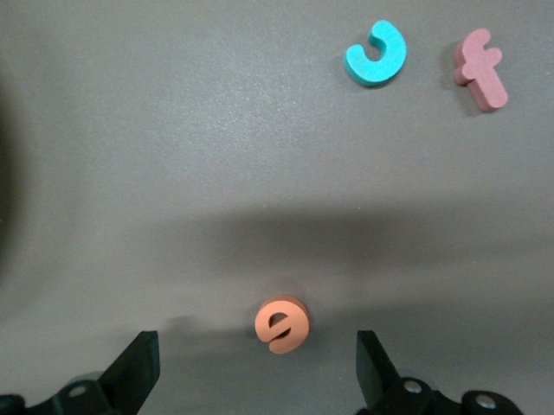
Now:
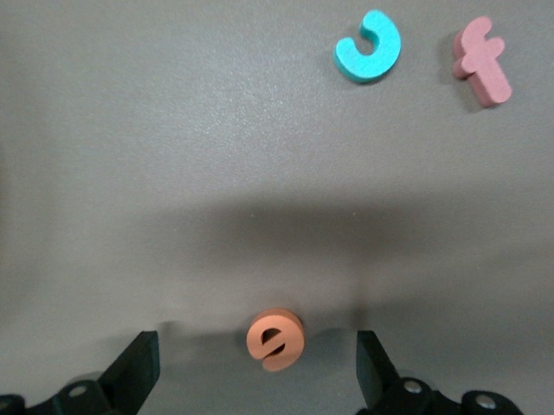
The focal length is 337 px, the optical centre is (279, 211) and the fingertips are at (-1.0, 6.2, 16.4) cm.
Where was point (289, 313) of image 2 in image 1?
[296, 300]
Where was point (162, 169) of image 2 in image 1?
[181, 161]
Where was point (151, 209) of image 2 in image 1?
[169, 199]
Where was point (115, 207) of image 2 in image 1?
[136, 196]
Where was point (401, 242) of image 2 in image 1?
[403, 240]
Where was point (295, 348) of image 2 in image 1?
[300, 333]
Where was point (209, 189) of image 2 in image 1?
[224, 181]
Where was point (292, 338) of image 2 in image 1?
[297, 323]
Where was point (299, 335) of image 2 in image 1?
[305, 320]
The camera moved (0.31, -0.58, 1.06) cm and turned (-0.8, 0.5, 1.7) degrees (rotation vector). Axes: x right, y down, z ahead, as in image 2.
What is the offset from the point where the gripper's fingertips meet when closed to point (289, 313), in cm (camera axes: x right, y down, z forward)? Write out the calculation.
Same point in image 1: (296, 300)
Lens distortion: small
With the camera's turn undone = (296, 300) rotated by (0.8, -0.5, -1.7) degrees = (296, 294)
Disparity in y = 294 − 313 = -19 px
Pixels from centre = 294 − 211 = 83 px
Depth = (focal length × move down − pixels from centre × move ahead) / disparity = (337 × (-0.58) − 83 × 1.06) / (-19) = (-195.46 − 87.98) / (-19) = -283.44 / (-19) = 14.9 cm
Right of the camera = (x − centre x) × depth / focal length = (289 − 279) × 14.9 / 337 = 0.4 cm
Down from the camera = (y − centre y) × depth / focal length = (313 − 211) × 14.9 / 337 = 4.5 cm
From the fingertips = (right, down, depth) − fingertips = (0.4, 4.5, 14.9) − (-1.0, 6.2, 16.4) = (1.4, -1.7, -1.5) cm
Would closing now pinch that exact spot? maybe
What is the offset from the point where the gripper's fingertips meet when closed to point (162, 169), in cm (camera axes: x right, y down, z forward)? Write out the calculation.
Same point in image 1: (181, 161)
Lens distortion: small
With the camera's turn undone = (181, 161) rotated by (0.8, -0.5, -1.7) degrees = (176, 159)
Disparity in x = 176 − 162 = 14 px
Pixels from centre = 176 − 279 = -103 px
Depth = (focal length × move right − pixels from centre × move ahead) / disparity = (337 × 0.31 − (-103) × 1.06) / 14 = (104.47 − (-109.18)) / 14 = 213.65 / 14 = 15.3 cm
Right of the camera = (x − centre x) × depth / focal length = (162 − 279) × 15.3 / 337 = -5.3 cm
Down from the camera = (y − centre y) × depth / focal length = (169 − 211) × 15.3 / 337 = -1.9 cm
From the fingertips = (right, down, depth) − fingertips = (-5.3, -1.9, 15.3) − (-1.0, 6.2, 16.4) = (-4.3, -8.1, -1.1) cm
Would closing now pinch that exact spot? no
